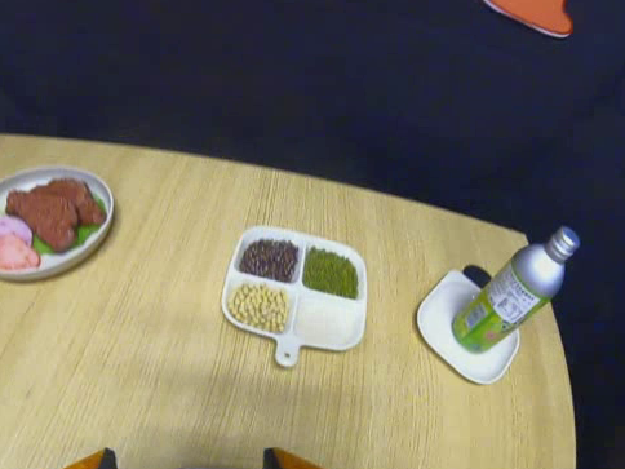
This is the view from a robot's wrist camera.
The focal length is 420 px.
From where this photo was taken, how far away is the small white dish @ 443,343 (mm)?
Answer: around 441 millimetres
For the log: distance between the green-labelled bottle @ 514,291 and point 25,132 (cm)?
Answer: around 88.6 centimetres
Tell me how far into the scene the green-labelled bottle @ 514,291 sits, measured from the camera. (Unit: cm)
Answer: around 37.2 centimetres
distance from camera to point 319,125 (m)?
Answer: around 0.667 metres
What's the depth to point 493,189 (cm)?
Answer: around 72.2 centimetres
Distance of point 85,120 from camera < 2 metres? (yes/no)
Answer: yes
